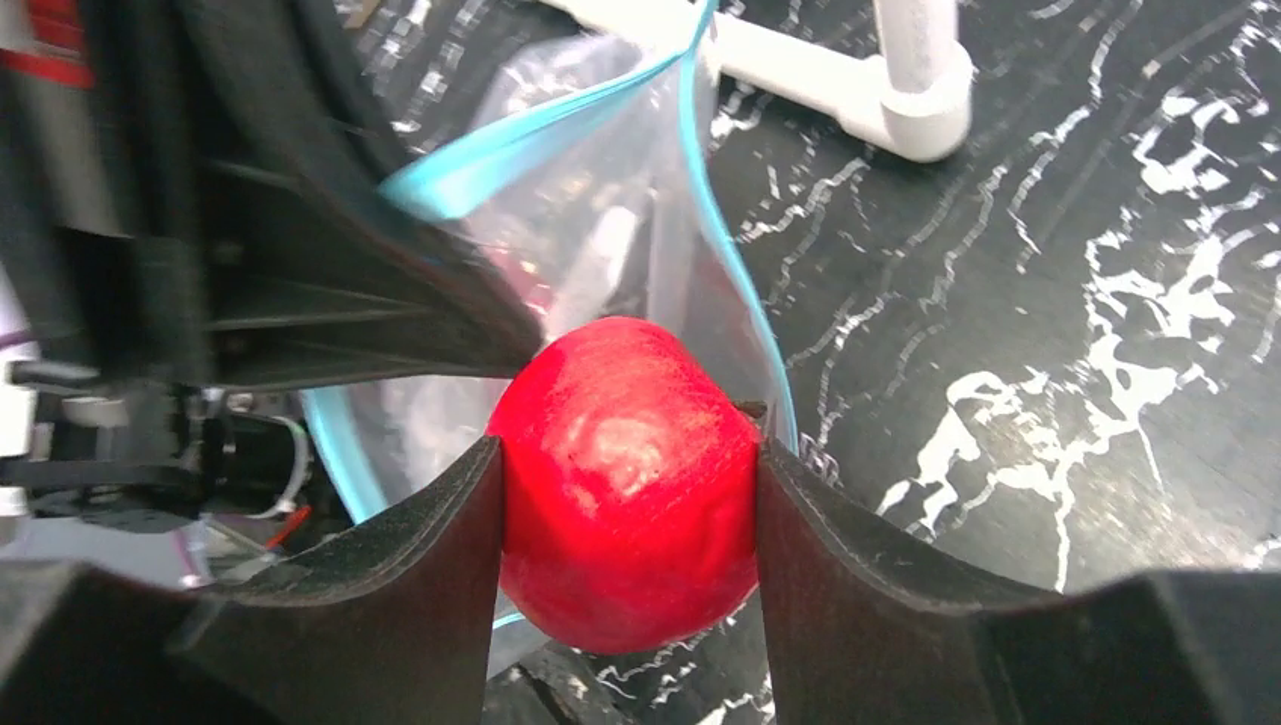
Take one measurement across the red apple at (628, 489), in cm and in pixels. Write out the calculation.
Real size ≈ 7.3 cm
Edges: (613, 318), (643, 650)
Apparent size = sqrt((643 - 613)^2 + (650 - 318)^2) = 333 px
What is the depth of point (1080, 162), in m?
0.26
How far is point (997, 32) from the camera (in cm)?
29.1
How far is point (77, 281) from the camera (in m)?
0.12
